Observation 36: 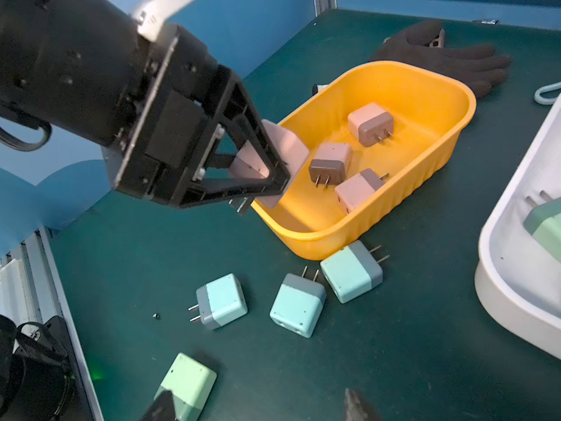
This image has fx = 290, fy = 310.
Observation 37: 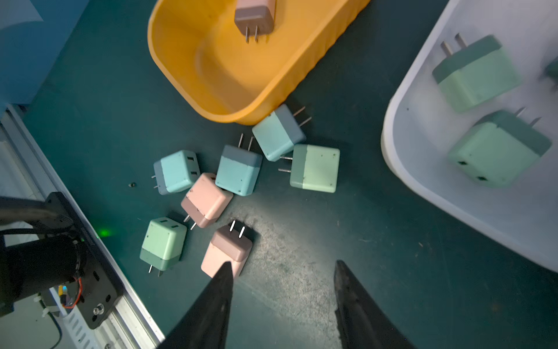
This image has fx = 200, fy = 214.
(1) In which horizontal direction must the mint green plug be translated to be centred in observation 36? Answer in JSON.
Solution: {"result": "right"}
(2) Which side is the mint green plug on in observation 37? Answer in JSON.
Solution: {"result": "right"}
